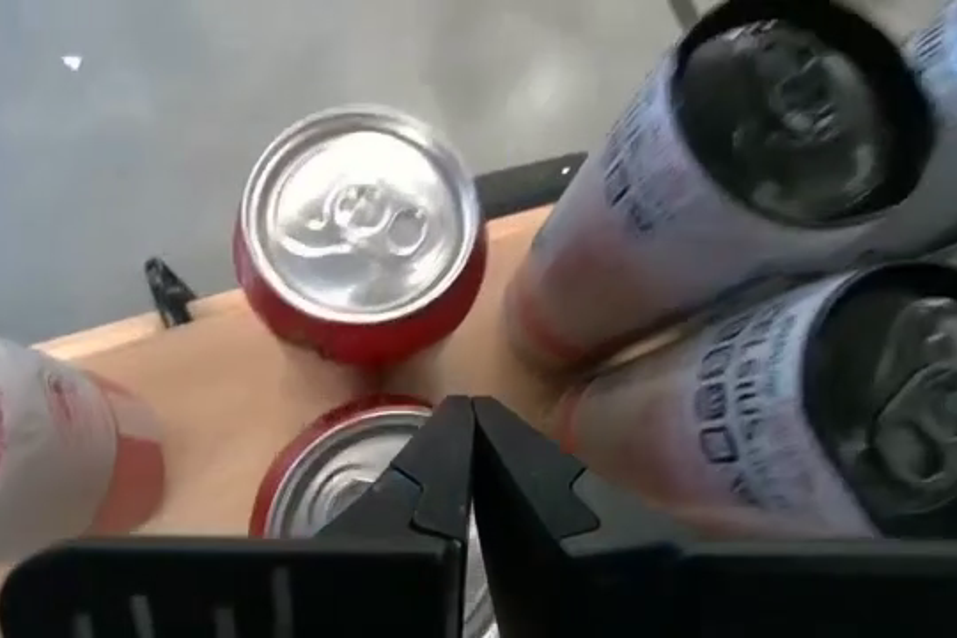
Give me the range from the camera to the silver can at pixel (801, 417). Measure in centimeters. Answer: 9.8 centimeters
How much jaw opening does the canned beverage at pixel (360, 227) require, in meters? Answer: 0.057 meters
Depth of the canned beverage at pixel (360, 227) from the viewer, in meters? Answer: 0.130 meters
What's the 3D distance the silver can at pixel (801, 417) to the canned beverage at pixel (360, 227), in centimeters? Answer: 9.3 centimeters
